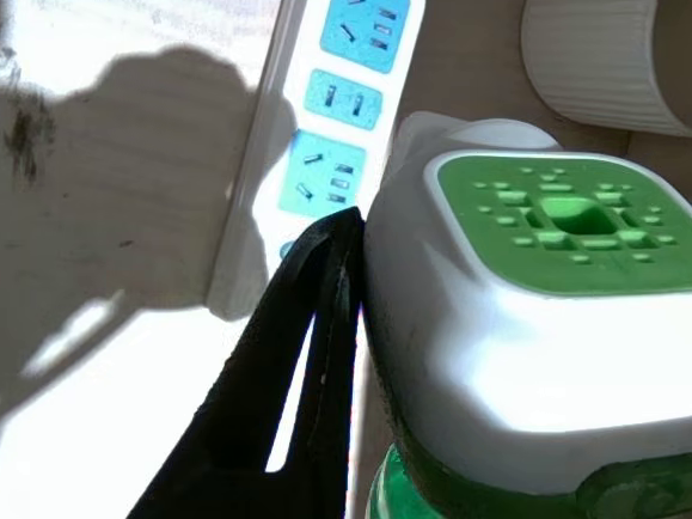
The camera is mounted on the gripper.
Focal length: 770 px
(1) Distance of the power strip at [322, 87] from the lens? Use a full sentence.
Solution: The z-distance from the camera to the power strip at [322, 87] is 0.327 m.
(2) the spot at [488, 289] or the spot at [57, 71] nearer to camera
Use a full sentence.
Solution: In this photo, of the spot at [488, 289] and the spot at [57, 71], the one closer to the camera is the spot at [488, 289].
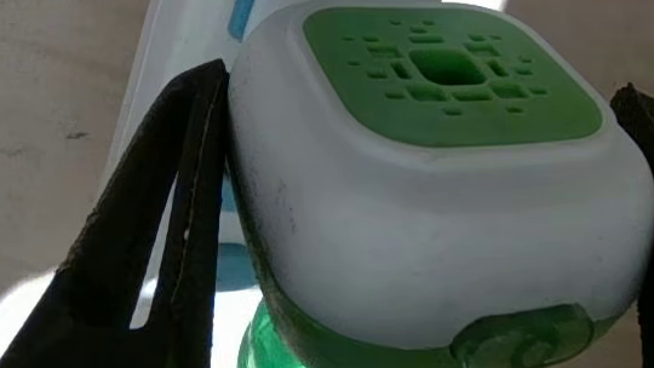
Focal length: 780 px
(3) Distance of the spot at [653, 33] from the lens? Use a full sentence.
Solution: The z-distance from the camera to the spot at [653, 33] is 0.264 m.
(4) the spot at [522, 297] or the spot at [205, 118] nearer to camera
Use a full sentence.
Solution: In this photo, of the spot at [522, 297] and the spot at [205, 118], the one closer to the camera is the spot at [522, 297].
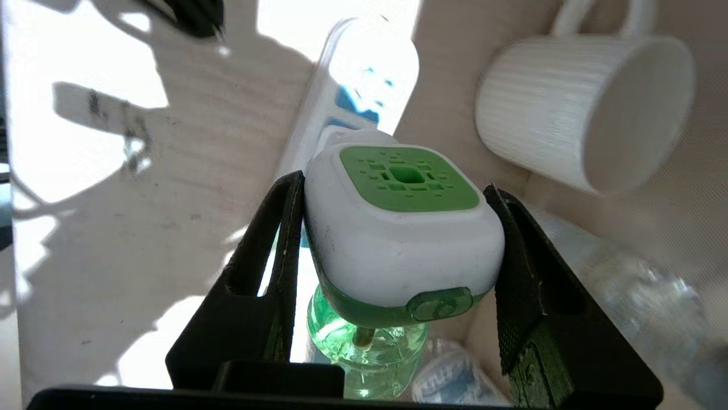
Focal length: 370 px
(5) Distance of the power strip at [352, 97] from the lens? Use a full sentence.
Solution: The z-distance from the camera to the power strip at [352, 97] is 0.209 m.
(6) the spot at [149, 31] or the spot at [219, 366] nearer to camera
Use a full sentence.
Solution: In this photo, of the spot at [149, 31] and the spot at [219, 366], the one closer to the camera is the spot at [219, 366].
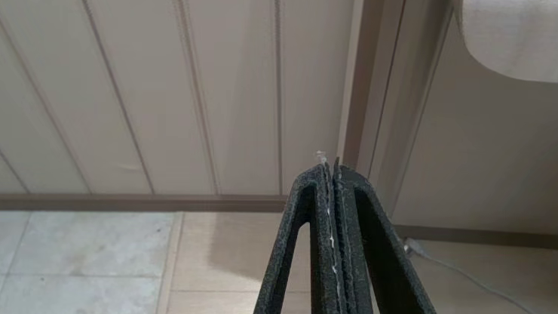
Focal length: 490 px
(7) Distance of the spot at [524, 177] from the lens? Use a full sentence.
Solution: The z-distance from the camera to the spot at [524, 177] is 0.825 m.
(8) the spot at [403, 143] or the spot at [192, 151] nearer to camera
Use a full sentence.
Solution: In this photo, of the spot at [403, 143] and the spot at [192, 151], the one closer to the camera is the spot at [403, 143].
